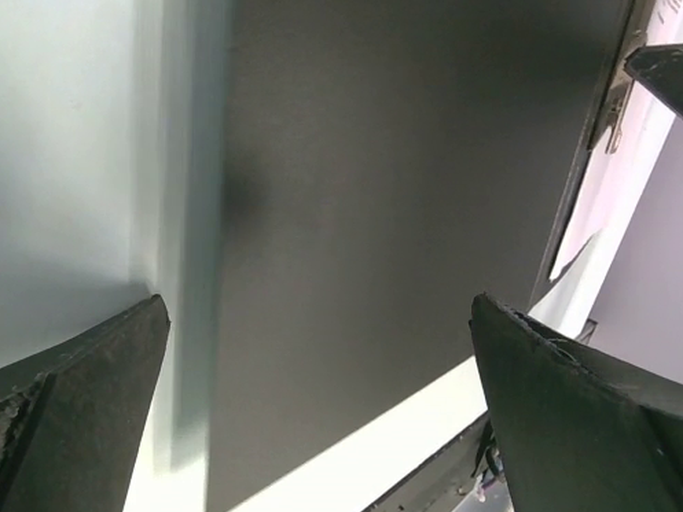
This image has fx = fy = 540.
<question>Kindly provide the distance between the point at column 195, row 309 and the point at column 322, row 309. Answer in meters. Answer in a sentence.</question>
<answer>The Euclidean distance from the point at column 195, row 309 to the point at column 322, row 309 measures 0.066 metres.</answer>
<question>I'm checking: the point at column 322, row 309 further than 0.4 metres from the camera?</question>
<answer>no</answer>
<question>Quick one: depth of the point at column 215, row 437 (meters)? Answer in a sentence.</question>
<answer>The distance from the camera to the point at column 215, row 437 comes out to 0.200 metres.</answer>
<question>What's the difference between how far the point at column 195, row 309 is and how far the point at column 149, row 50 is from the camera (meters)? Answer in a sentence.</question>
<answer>Subtracting the depth of the point at column 149, row 50 from that of the point at column 195, row 309 gives 0.044 metres.</answer>
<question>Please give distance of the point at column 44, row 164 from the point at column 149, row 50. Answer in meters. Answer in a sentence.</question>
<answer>The real-world distance between the point at column 44, row 164 and the point at column 149, row 50 is approximately 0.035 metres.</answer>
